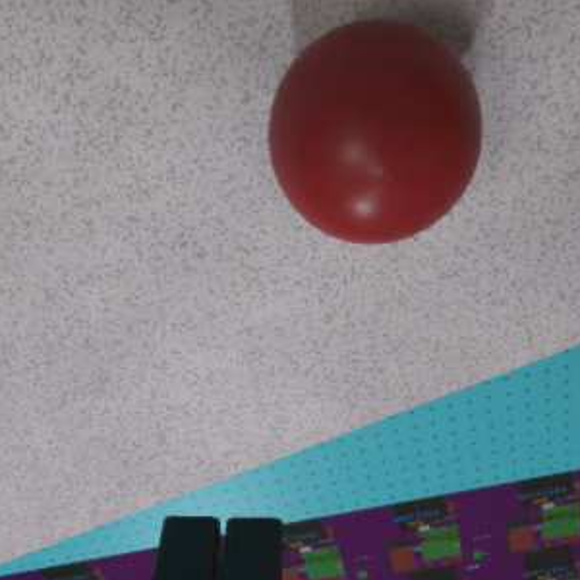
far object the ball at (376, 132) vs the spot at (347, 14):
spot at (347, 14)
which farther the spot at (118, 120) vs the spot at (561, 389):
spot at (561, 389)
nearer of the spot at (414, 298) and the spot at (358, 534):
spot at (414, 298)
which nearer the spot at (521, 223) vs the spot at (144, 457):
spot at (521, 223)
